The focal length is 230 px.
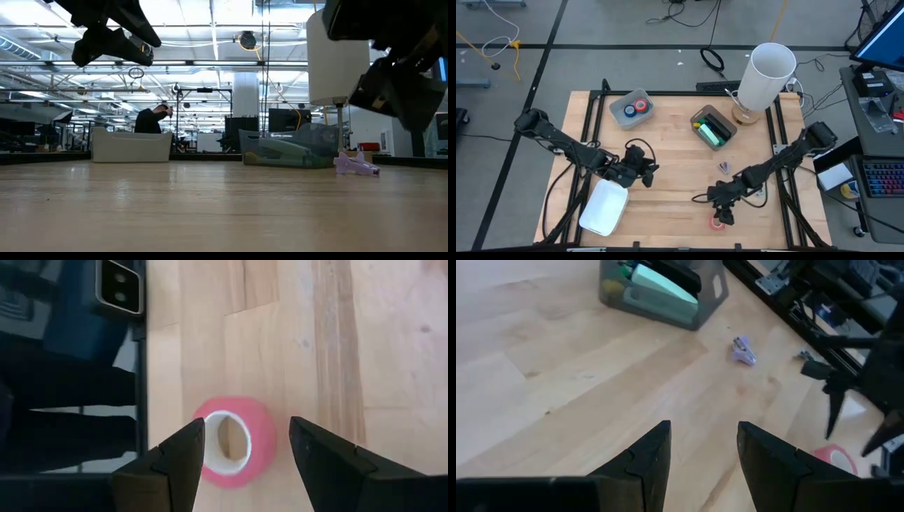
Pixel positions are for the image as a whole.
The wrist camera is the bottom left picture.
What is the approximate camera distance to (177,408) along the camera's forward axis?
0.681ft

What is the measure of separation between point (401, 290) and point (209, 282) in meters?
0.14

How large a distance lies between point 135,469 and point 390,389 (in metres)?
0.14

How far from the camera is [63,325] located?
85.2 cm

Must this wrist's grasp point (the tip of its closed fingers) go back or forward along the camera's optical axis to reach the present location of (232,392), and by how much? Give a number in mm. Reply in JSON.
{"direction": "forward", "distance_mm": 70}

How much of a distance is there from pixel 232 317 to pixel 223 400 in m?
0.07

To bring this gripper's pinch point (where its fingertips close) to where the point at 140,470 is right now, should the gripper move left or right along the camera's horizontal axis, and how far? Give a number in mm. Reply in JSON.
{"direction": "left", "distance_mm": 32}

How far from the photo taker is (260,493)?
0.16m

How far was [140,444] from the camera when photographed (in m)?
0.23

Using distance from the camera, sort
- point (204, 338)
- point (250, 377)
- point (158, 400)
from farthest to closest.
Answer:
point (158, 400), point (204, 338), point (250, 377)

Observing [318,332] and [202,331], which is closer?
[318,332]

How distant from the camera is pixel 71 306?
0.85 m

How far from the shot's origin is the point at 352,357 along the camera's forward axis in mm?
139

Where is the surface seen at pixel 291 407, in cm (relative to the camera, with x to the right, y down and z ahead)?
(4.6, 1.3, 15.6)

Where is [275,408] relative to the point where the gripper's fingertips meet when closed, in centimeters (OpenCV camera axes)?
(2.6, -0.4, 5.2)

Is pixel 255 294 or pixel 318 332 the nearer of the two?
pixel 318 332

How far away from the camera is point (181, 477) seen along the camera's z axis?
0.07 metres

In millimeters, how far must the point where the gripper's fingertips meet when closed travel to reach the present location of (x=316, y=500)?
42

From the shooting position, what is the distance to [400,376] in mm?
126

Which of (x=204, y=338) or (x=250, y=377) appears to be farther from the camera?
(x=204, y=338)

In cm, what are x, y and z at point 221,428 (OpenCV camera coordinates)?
(-0.3, 3.3, 18.0)

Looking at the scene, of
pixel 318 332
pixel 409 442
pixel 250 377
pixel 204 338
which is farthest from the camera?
pixel 204 338

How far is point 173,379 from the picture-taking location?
21.1cm

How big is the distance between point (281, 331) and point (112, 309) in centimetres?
15.1

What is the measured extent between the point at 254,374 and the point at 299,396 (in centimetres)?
3.7

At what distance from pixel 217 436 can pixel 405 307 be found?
5.68 inches

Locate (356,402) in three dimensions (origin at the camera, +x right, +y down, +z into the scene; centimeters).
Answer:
(8.0, 0.9, 13.6)
